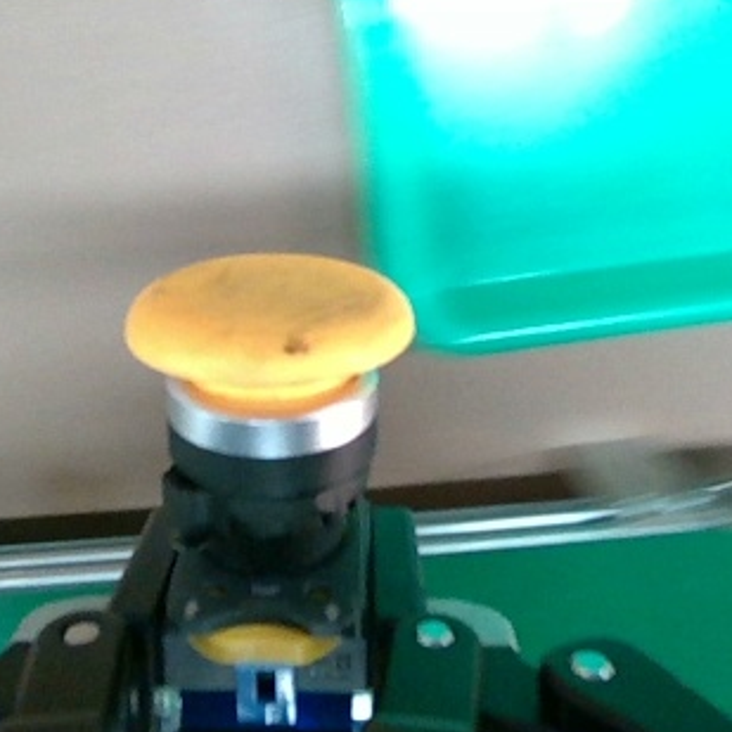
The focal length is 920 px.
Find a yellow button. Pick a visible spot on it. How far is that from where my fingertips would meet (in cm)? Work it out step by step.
Where the fingertips would meet: pixel (287, 567), depth ≈ 16.4 cm
Yellow button: pixel (271, 335), depth ≈ 12.4 cm
Forward = object depth - fingertip depth = 12.4 - 16.4 = -4.0 cm
Right of the fingertips ≈ 0.1 cm
Down from the fingertips ≈ -4.6 cm
Straight-line distance = √(forward² + right² + down²) = √((-4.0)² + 0.1² + (-4.6)²) = 6.1 cm
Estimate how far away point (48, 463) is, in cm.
35.3
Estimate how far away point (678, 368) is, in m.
0.348
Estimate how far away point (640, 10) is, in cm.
32.9
